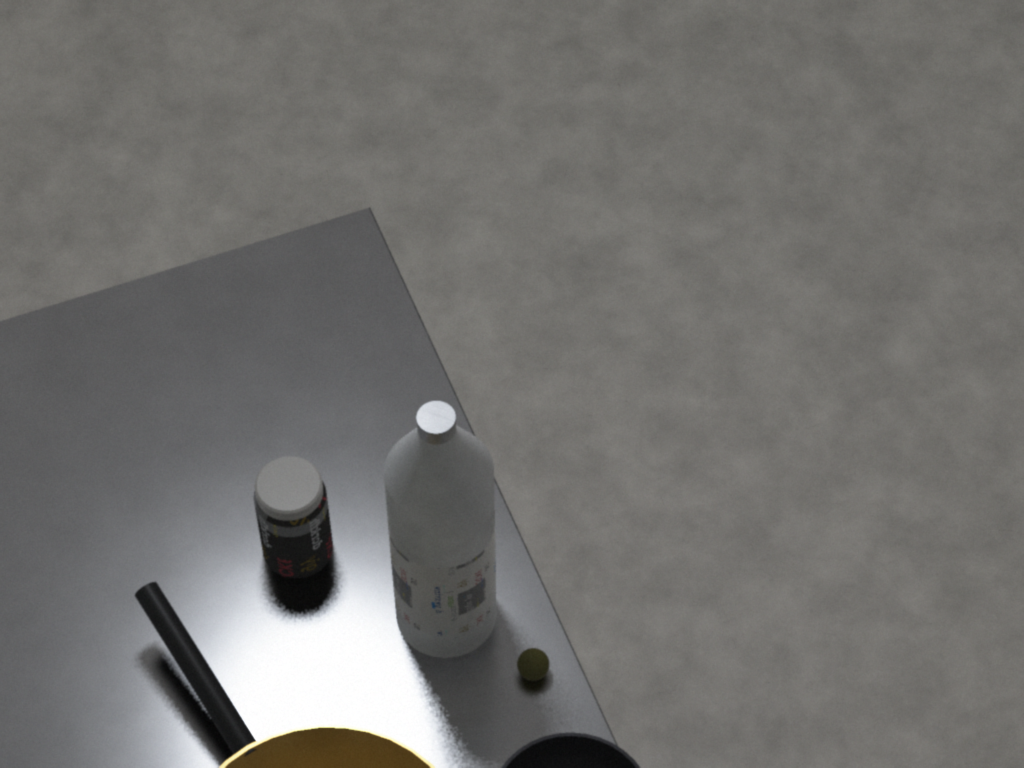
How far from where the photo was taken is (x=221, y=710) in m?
2.026

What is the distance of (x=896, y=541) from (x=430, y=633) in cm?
103.6

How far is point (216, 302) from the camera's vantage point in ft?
7.631

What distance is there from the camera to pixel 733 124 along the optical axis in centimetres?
333.6

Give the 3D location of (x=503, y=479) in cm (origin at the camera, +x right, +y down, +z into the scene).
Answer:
(-1.0, 11.8, 301.6)

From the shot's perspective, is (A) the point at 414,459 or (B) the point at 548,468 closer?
(A) the point at 414,459

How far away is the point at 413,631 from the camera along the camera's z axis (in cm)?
209.1

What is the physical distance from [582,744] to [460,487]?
10.29 inches

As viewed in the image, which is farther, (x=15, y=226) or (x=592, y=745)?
(x=15, y=226)

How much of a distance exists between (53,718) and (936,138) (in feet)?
5.546

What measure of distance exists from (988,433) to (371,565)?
1.148m

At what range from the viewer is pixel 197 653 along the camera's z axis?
204.7cm

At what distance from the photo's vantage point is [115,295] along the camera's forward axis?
7.647 ft

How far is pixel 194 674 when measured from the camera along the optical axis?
2038mm

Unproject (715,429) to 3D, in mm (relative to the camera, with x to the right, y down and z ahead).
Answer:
(255, 57, 3056)

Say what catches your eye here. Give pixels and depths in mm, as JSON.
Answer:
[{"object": "ball", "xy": [533, 664], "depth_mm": 2078}]

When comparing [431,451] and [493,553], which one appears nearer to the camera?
[431,451]

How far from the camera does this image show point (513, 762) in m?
2.003
